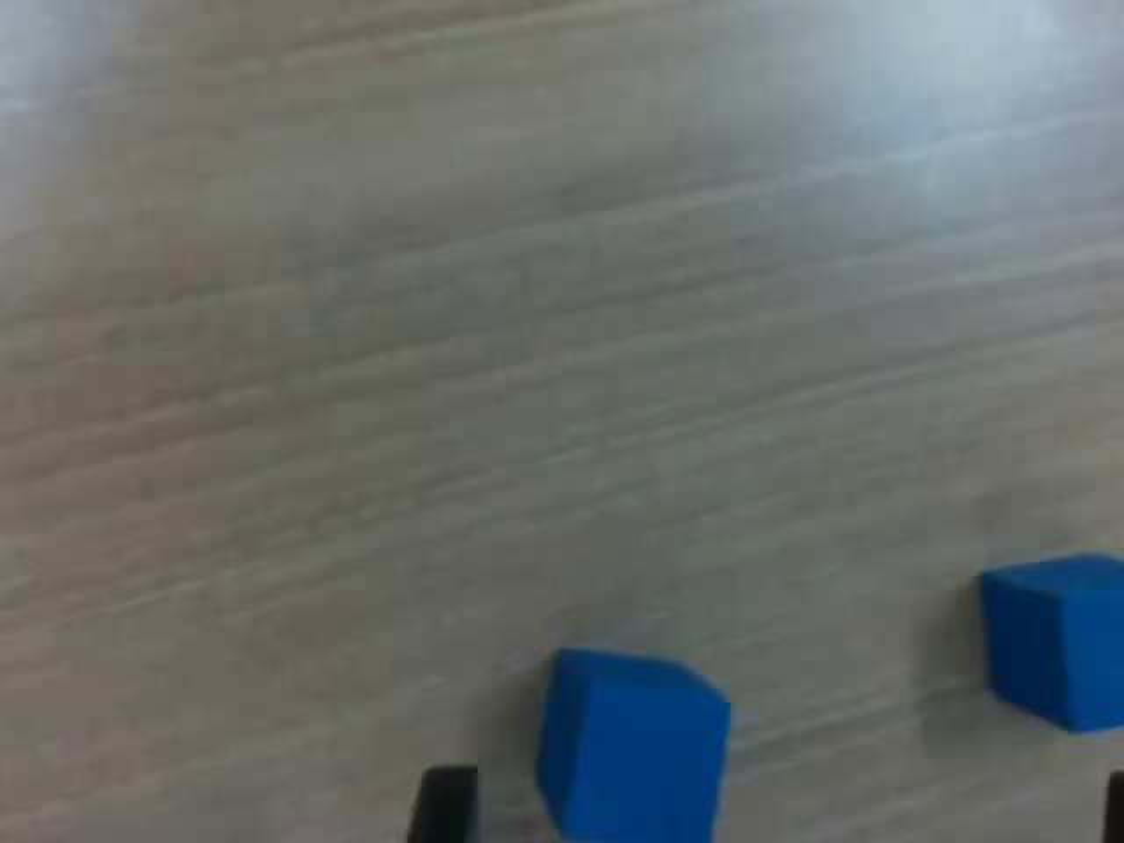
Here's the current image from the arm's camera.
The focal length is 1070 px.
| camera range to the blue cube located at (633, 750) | 175mm |
